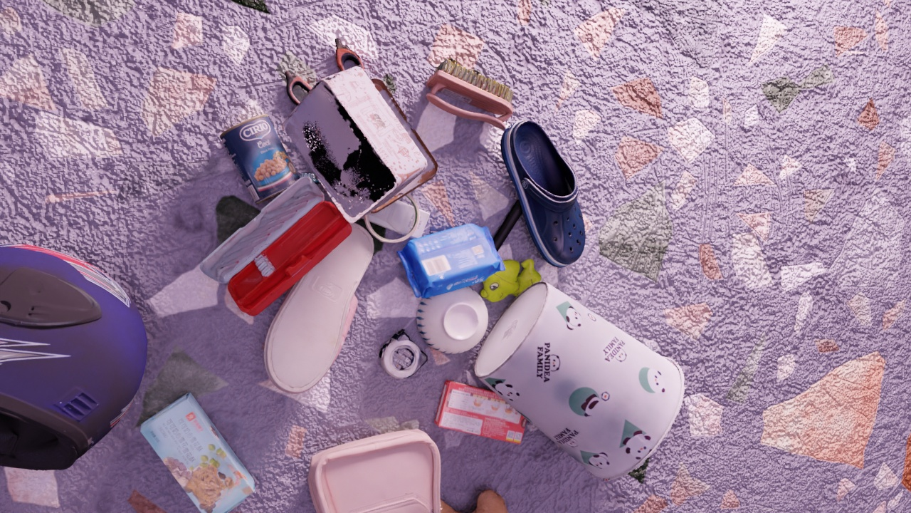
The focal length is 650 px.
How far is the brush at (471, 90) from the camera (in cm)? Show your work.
Opposite edges: (430, 77), (511, 116)
Physical size parallel to the image plane ≈ 14.4 cm
Size in the image = √((511 − 430)² + (116 − 77)²) = 90 px
Depth = focal length × physical size ÷ size in the image = 650 × 14.4 ÷ 90 = 104.0 cm
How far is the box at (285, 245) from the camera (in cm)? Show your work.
Opposite edges: (227, 290), (332, 202)
Physical size parallel to the image plane ≈ 19.6 cm
Size in the image = √((332 − 227)² + (290 − 202)²) = 137 px
Depth = focal length × physical size ÷ size in the image = 650 × 19.6 ÷ 137 = 93.0 cm
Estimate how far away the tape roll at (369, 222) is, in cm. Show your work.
Opposite edges: (368, 232), (418, 205)
Physical size parallel to the image plane ≈ 8.9 cm
Size in the image = √((418 − 368)² + (232 − 205)²) = 57 px
Depth = focal length × physical size ÷ size in the image = 650 × 8.9 ÷ 57 = 101.5 cm
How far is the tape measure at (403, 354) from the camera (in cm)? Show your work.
Opposite edges: (386, 342), (414, 373)
Physical size parallel to the image plane ≈ 6.7 cm
Size in the image = √((414 − 386)² + (373 − 342)²) = 42 px
Depth = focal length × physical size ÷ size in the image = 650 × 6.7 ÷ 42 = 103.7 cm
